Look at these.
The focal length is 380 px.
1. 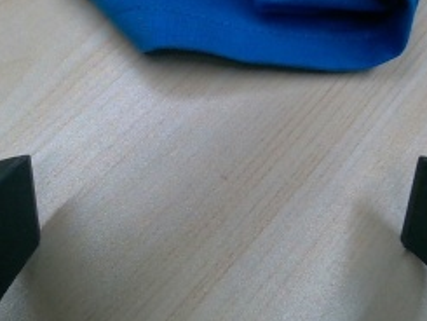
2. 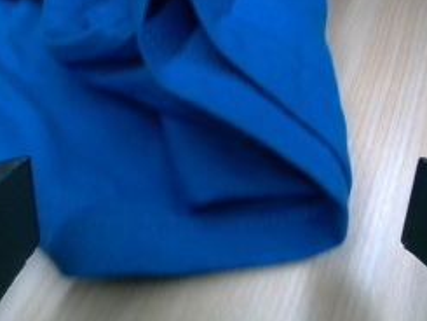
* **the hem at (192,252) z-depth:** 11 centimetres
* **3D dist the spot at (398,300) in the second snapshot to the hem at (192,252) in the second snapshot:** 6 centimetres
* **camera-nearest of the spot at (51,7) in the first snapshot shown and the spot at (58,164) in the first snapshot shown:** The spot at (58,164) in the first snapshot shown
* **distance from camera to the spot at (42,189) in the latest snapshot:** 10 centimetres
